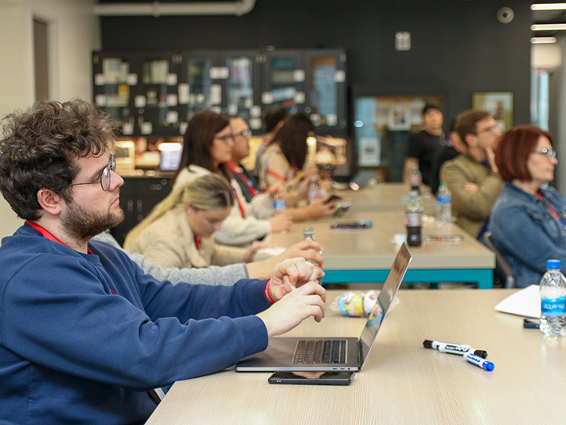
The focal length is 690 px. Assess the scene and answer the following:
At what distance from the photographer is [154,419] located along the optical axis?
1.33 meters

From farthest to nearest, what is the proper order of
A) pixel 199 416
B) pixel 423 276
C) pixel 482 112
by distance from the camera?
1. pixel 482 112
2. pixel 423 276
3. pixel 199 416

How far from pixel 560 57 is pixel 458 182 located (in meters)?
9.06

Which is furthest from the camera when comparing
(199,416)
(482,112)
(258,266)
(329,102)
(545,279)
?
(329,102)

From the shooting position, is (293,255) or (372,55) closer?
(293,255)

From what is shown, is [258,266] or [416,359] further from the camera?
[258,266]

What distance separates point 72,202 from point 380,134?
8045 mm

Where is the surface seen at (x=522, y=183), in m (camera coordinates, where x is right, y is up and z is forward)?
(1.19, 0.14, 3.47)

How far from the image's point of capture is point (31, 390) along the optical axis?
1.44 metres

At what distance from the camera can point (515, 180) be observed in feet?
11.4

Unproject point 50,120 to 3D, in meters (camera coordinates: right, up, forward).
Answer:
(-0.51, 0.20, 1.53)

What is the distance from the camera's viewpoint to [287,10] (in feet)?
31.8

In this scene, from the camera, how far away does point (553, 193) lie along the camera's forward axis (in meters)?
3.65

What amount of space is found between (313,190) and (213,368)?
4029 mm

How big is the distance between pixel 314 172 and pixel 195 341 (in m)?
4.79

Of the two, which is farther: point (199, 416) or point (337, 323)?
point (337, 323)

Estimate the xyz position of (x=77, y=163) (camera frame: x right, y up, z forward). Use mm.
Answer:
(-458, 108, 1544)

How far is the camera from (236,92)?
30.7 feet

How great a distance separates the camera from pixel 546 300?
1878mm

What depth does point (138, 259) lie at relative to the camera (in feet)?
8.05

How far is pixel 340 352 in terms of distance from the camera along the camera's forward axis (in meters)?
1.71

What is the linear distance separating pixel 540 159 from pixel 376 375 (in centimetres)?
224

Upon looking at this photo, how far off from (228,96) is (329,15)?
185cm
